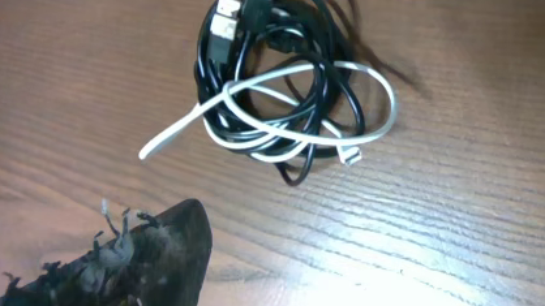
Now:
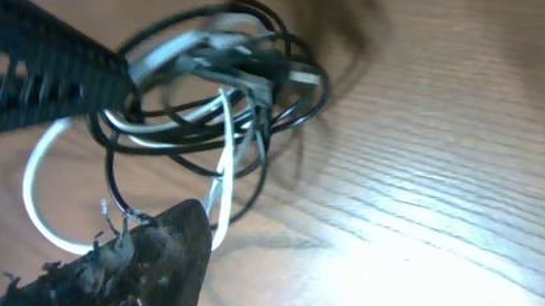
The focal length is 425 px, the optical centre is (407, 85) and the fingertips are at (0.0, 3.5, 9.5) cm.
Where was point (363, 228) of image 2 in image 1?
[314, 255]
